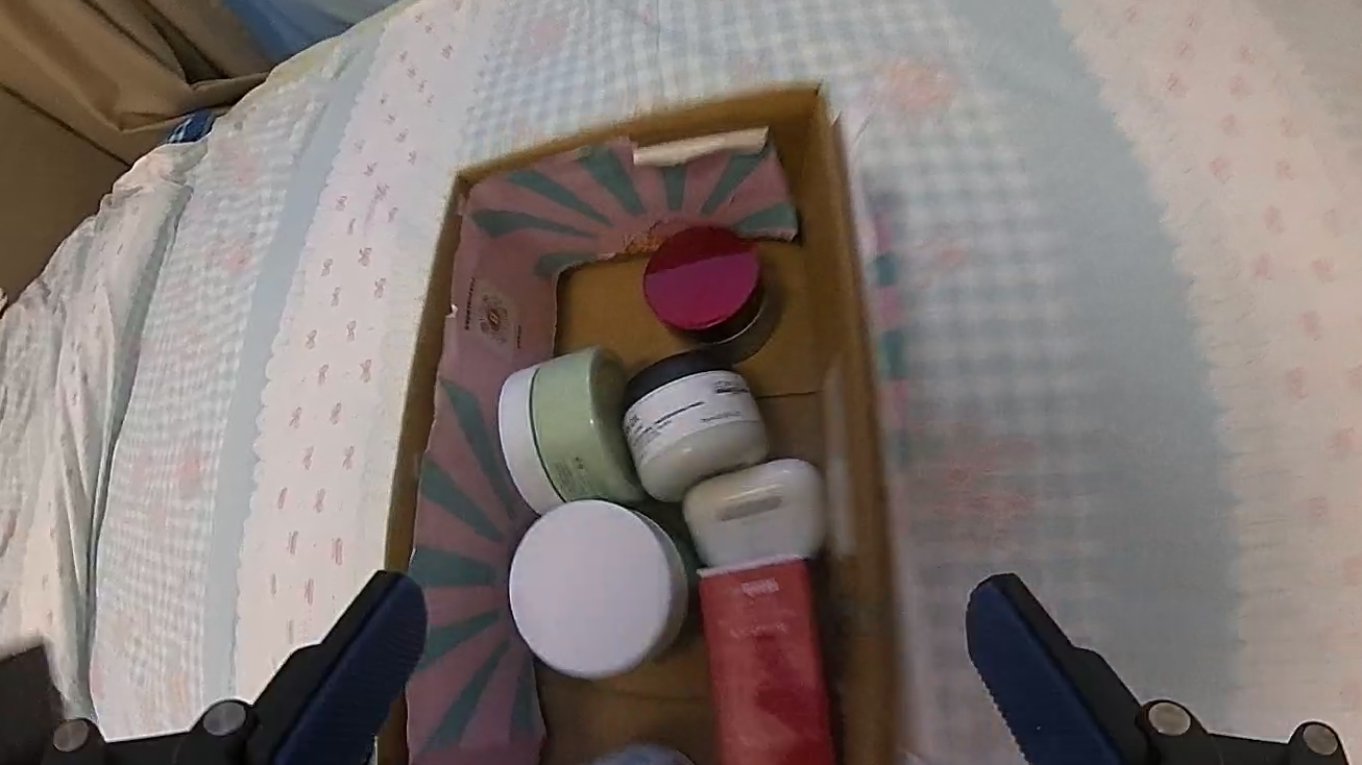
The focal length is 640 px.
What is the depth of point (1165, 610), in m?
0.197
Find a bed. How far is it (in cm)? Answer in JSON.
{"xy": [1162, 312], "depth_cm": 23.1}
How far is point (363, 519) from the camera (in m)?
0.341
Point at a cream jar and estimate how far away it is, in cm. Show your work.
Position in the image: (692, 432)
Endpoints: (629, 449), (750, 391)
Apparent size = sqrt((750 - 629)^2 + (449 - 391)^2) = 134 px
Physical size: about 5.2 cm
Depth = focal length * physical size / apparent size = 640 * 5.2 / 134 = 24.8 cm
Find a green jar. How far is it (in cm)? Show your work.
Position in the image: (567, 426)
Endpoints: (554, 359), (576, 501)
Apparent size = sqrt((576 - 554)^2 + (501 - 359)^2) = 144 px
Physical size: about 5.7 cm
Depth = focal length * physical size / apparent size = 640 * 5.7 / 144 = 25.3 cm
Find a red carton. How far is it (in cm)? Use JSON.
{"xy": [771, 692], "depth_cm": 20.7}
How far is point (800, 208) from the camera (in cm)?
27.4
